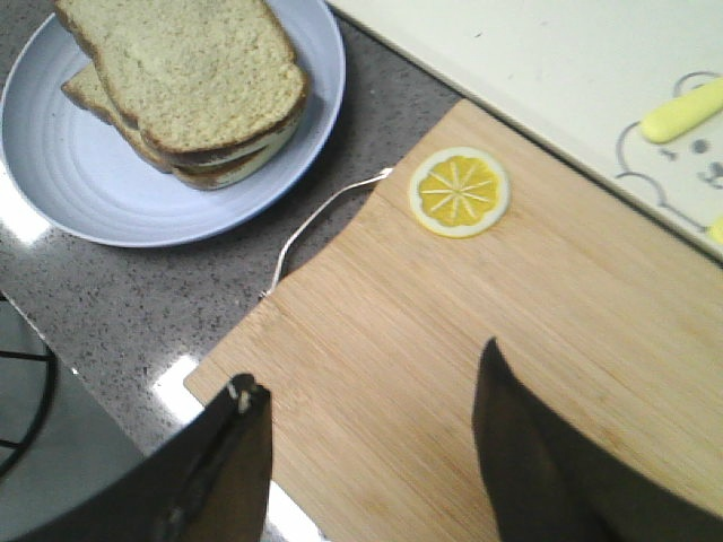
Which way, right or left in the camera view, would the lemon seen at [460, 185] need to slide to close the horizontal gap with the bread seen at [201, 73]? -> left
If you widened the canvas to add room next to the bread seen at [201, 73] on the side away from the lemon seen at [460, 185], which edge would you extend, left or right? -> left
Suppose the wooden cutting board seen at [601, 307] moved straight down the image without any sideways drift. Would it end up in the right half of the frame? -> yes
